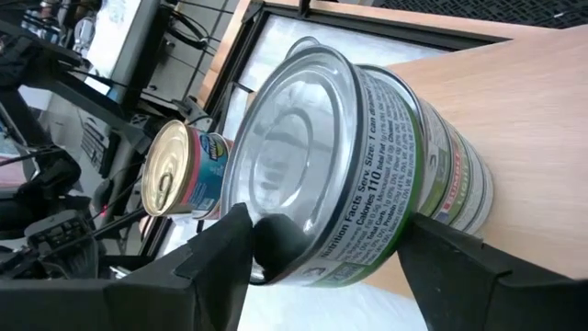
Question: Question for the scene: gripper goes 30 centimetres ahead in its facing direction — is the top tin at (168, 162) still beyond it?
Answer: no

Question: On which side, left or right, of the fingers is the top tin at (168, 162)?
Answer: Left, I think.

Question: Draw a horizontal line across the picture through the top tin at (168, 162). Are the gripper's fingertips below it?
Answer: Yes.

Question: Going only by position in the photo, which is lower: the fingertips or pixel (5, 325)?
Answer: In the photo, pixel (5, 325) appears lower than the fingertips.

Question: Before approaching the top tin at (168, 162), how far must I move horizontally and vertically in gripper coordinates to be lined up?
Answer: Move 12.8 centimetres to the left and 3.5 centimetres down.

